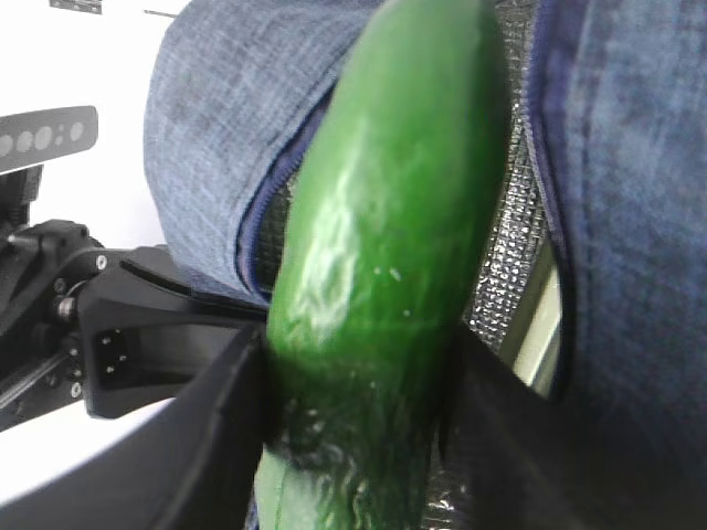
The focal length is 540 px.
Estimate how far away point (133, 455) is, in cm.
7.1
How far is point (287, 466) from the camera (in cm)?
10.5
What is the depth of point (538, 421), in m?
0.080
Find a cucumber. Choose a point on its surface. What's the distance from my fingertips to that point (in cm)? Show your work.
Where the fingertips would meet: pixel (350, 358), depth ≈ 12.1 cm
Cucumber: pixel (387, 221), depth ≈ 8.7 cm
Ahead = object depth − fingertip depth = 8.7 − 12.1 = -3.4 cm
Right of the fingertips ≈ 0.6 cm
Down from the fingertips ≈ -2.9 cm
Total distance = √(ahead² + right² + down²) = √((-3.4)² + 0.6² + (-2.9)²) = 4.5 cm
